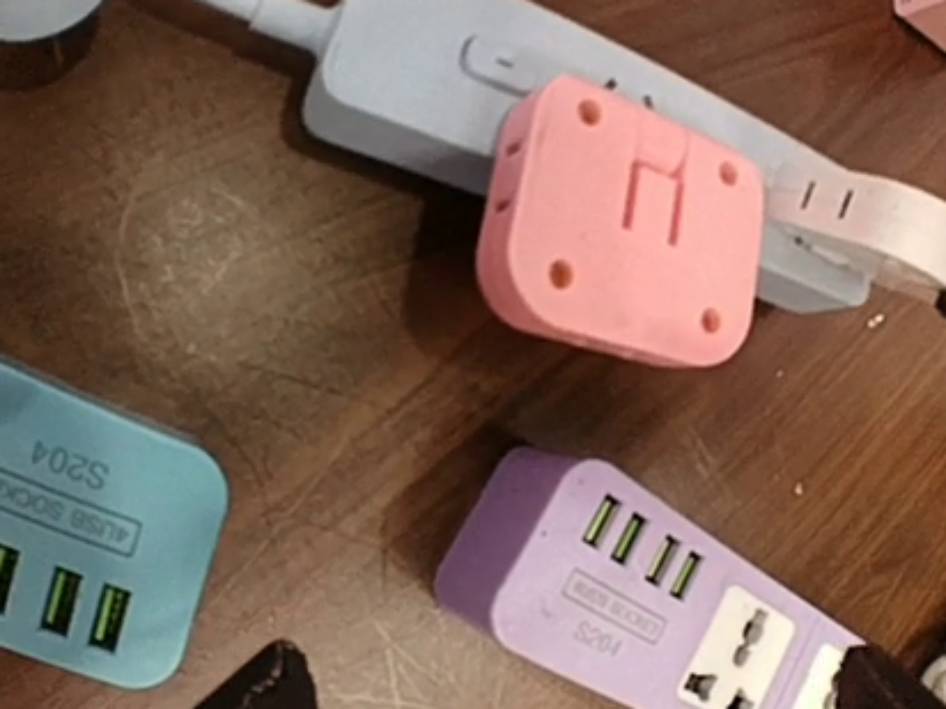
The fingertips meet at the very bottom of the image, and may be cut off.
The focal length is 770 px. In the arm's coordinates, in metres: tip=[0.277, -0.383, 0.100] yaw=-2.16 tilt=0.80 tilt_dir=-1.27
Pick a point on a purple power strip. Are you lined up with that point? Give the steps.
Purple power strip: at (662, 602)
Going straight down, the gripper lands at: (361, 569)
Error right in the image: about 0.065 m
Error up in the image: about -0.008 m
Image right, in the arm's axes = (cos(yaw), sin(yaw)) = (cos(-2.16), sin(-2.16)) = (-0.556, -0.831)
Image up, in the arm's axes = (-sin(yaw), cos(yaw)) = (0.831, -0.556)
Move = error right * image right + error up * image up = 0.065 * (-0.556, -0.831) + (-0.008) * (0.831, -0.556) = (-0.043, -0.050) m
Target = tip + move = (0.277, -0.383) + (-0.043, -0.050) = (0.234, -0.433) m
Length of the move = sqrt((-0.043)^2 + (-0.050)^2) = 0.066 m
Lined up (within 0.02 m)? 0.066 >= 0.02, so no
